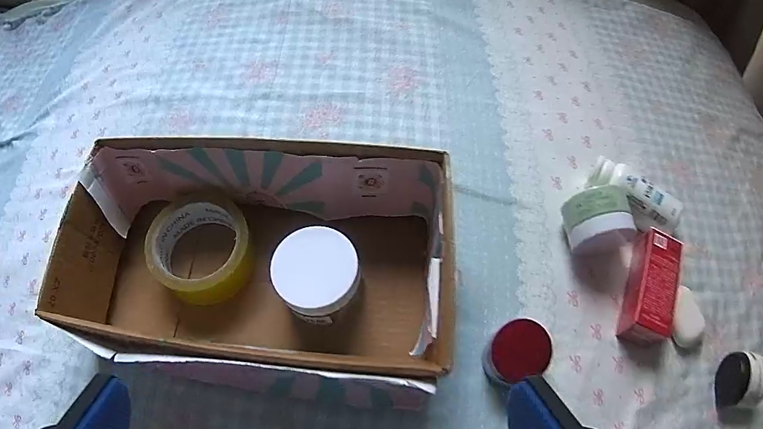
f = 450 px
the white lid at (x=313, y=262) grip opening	6.8 centimeters
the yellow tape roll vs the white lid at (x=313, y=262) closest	the white lid
